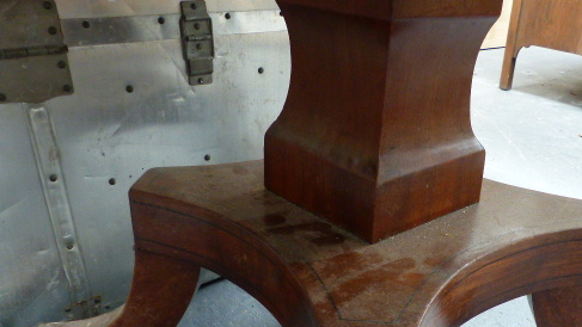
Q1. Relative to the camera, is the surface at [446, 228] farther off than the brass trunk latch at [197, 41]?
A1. No

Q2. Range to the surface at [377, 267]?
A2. About 679 millimeters

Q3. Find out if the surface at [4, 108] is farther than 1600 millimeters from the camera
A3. No

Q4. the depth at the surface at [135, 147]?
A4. About 968 millimeters

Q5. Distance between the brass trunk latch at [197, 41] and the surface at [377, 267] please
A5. About 433 millimeters

